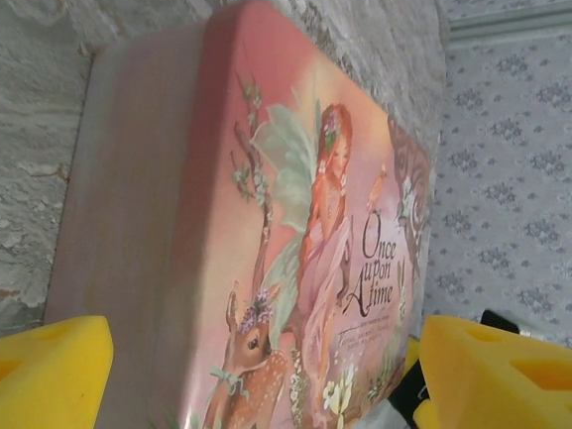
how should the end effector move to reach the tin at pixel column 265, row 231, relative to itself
Right 0.0 centimeters, then up 0.2 centimeters, then forward 4.6 centimeters

